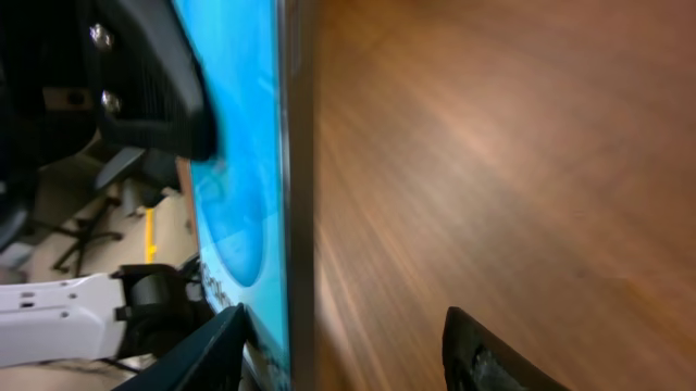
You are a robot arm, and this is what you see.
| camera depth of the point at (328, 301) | 41.6 cm. |
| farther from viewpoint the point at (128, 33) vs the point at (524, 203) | The point at (524, 203). |
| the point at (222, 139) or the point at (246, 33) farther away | The point at (222, 139). |
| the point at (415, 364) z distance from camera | 34.2 cm. |
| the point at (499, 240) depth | 35.6 cm. |
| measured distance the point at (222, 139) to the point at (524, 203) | 35.0 cm. |
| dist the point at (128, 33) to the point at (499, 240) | 35.1 cm. |
